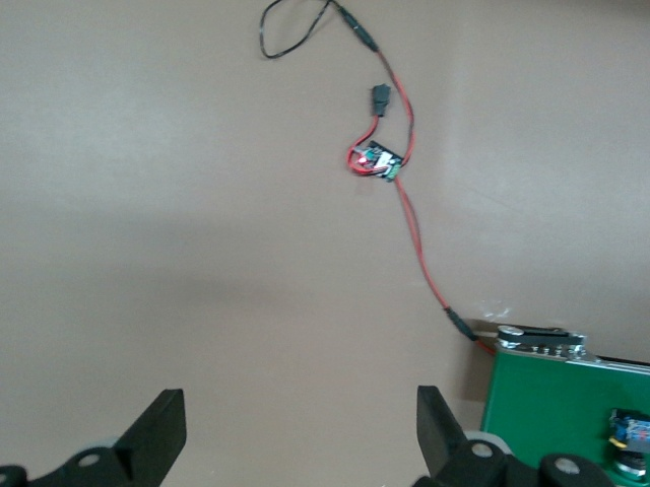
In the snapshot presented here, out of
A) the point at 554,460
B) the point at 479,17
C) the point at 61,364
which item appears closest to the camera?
the point at 554,460

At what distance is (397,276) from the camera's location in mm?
532

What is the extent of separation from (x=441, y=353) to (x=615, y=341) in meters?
0.24

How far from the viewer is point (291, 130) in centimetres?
51.0

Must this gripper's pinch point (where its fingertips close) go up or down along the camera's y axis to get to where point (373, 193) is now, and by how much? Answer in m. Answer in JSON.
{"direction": "up", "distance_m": 0.134}

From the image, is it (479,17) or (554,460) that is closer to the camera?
(554,460)

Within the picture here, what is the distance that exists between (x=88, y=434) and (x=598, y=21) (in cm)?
88.7

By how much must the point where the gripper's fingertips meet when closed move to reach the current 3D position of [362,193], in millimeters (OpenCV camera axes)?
(55, -134, 354)

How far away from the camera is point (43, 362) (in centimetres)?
56.0

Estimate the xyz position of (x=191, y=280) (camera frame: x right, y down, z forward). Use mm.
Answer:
(-188, 45, 540)

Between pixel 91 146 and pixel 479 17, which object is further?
pixel 91 146

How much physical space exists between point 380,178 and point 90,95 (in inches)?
15.52

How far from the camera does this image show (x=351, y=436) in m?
0.56

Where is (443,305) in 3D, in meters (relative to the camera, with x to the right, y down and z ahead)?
(0.157, 0.079, 0.535)

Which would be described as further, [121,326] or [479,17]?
[121,326]

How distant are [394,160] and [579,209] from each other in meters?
0.25

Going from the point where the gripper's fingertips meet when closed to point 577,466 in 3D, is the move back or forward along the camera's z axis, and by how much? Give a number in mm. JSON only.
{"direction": "back", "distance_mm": 70}

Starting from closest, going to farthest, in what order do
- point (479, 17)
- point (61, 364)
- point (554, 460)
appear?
1. point (554, 460)
2. point (479, 17)
3. point (61, 364)

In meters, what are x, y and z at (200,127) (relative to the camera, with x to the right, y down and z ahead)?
(-0.167, -0.158, 0.513)

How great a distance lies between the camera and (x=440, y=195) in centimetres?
51.6

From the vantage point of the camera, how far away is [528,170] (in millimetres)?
509

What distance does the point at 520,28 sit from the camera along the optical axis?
1.596ft

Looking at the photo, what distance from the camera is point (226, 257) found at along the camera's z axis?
53.5 centimetres

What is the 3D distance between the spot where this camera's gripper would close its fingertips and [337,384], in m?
0.41

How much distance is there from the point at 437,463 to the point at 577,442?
0.48m

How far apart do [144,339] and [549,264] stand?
56.7cm

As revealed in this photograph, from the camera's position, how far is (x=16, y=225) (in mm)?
535
